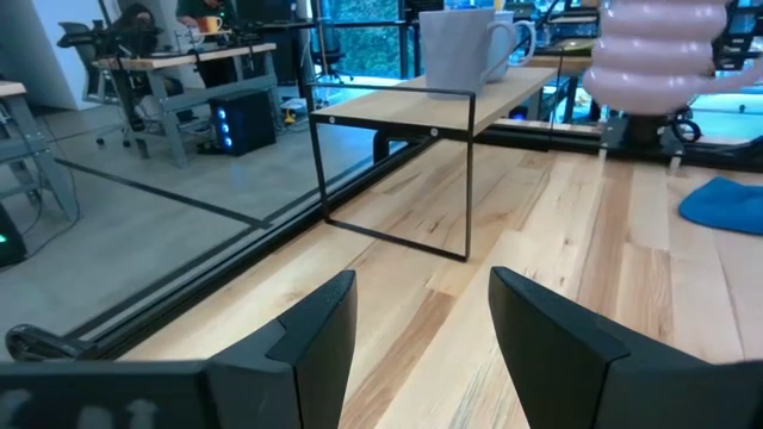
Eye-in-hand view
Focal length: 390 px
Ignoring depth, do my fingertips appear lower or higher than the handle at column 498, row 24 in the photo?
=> Lower
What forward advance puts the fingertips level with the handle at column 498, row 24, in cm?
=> 37.8 centimetres
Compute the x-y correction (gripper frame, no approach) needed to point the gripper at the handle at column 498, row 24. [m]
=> Right: 0.114 metres / up: 0.113 metres
